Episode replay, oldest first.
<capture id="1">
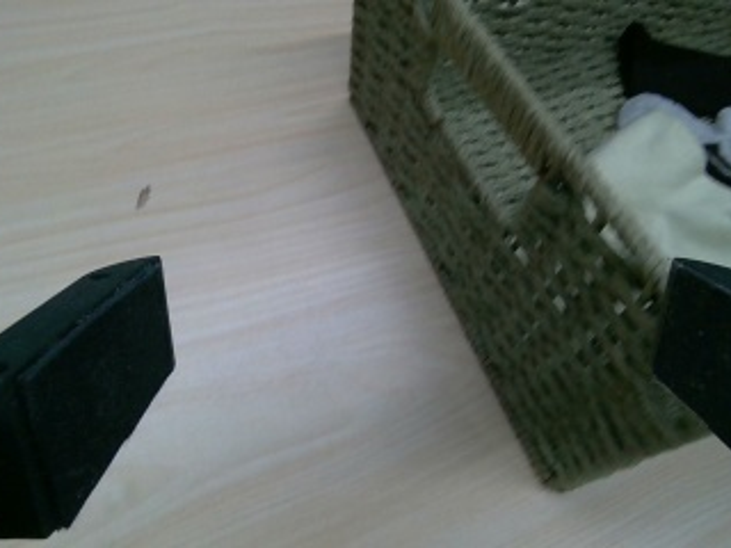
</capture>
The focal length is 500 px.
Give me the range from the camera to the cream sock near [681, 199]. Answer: 25.3 cm
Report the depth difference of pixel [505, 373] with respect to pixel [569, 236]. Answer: 6.0 cm
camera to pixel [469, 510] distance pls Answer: 20.3 cm
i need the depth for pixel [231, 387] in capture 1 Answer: 22.1 cm
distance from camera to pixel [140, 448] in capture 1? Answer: 20.5 cm
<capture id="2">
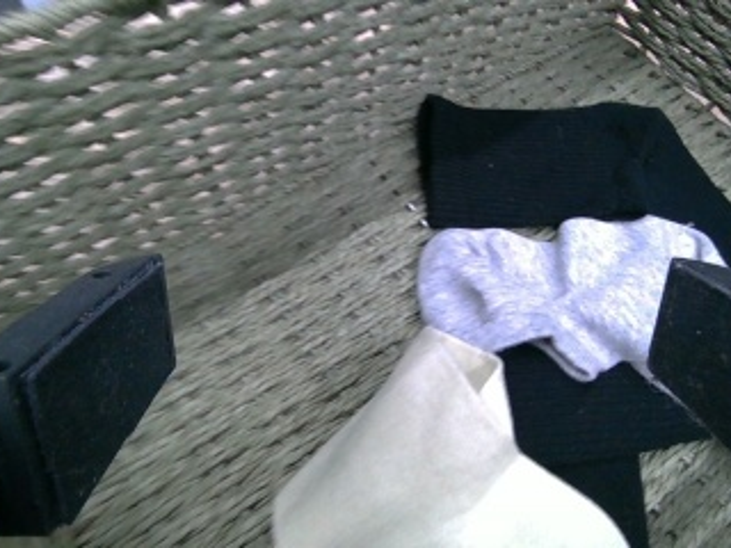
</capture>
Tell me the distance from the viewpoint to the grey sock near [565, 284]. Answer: 21.1 cm
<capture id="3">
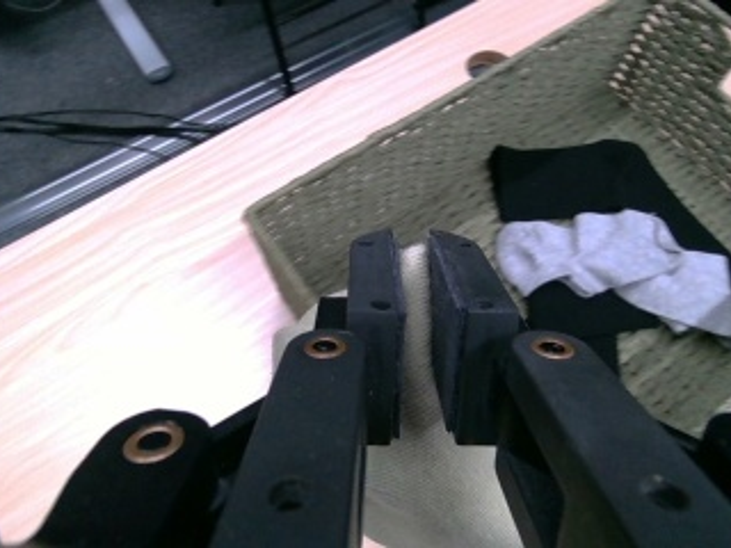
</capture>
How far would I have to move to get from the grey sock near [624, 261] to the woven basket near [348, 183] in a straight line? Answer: 22.1 cm
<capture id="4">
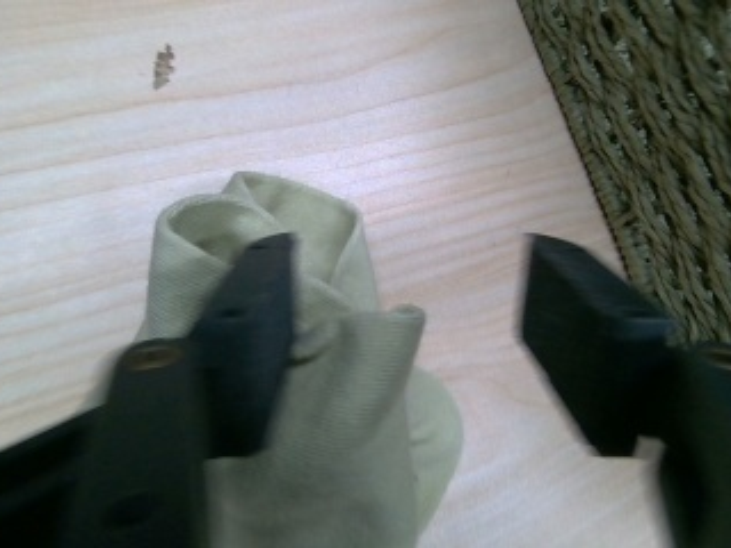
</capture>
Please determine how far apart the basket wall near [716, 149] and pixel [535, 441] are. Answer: 10.2 cm
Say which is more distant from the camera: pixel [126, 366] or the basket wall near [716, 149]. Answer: the basket wall near [716, 149]
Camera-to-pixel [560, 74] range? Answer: 17.9 cm
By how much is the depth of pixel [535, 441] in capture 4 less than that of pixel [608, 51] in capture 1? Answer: 21.2 cm
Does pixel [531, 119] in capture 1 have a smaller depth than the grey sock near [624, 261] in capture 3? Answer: yes
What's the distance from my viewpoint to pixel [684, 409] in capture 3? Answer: 35.1 cm
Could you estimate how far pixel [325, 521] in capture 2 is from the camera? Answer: 16.6 cm
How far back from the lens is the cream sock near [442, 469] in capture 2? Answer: 16.3 cm
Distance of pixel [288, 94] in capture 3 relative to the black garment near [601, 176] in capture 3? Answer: 104.9 cm
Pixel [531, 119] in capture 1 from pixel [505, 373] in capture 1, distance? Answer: 10.9 cm
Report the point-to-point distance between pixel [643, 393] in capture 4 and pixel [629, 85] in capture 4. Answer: 11.7 cm
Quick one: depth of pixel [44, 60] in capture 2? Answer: 13.3 cm
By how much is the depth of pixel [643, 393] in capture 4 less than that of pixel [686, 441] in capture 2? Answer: 11.6 cm
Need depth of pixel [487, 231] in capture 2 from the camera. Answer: 22.9 cm
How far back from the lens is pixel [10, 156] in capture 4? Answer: 14.6 cm
